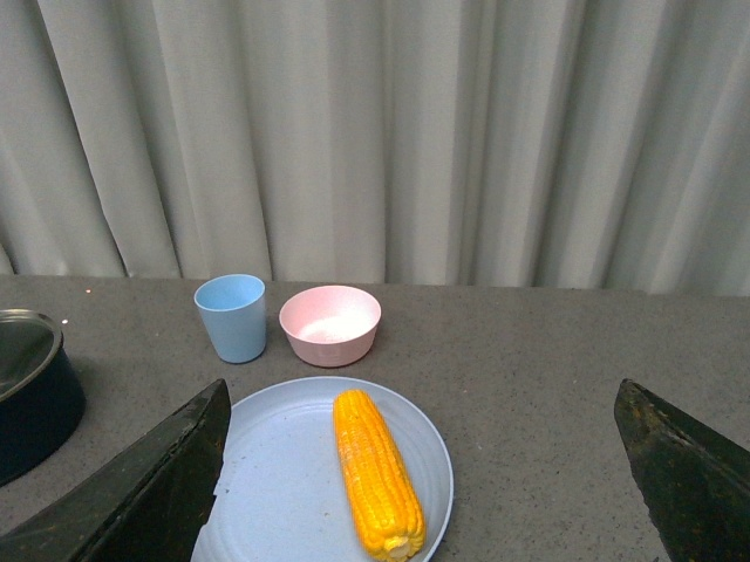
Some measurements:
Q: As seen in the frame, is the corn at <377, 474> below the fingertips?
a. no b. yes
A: b. yes
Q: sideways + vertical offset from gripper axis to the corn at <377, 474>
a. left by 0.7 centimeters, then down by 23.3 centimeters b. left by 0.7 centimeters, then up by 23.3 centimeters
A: a. left by 0.7 centimeters, then down by 23.3 centimeters
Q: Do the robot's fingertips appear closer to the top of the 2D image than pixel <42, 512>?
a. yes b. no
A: a. yes
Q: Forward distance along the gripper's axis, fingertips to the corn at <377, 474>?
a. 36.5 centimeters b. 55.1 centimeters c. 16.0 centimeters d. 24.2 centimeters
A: c. 16.0 centimeters
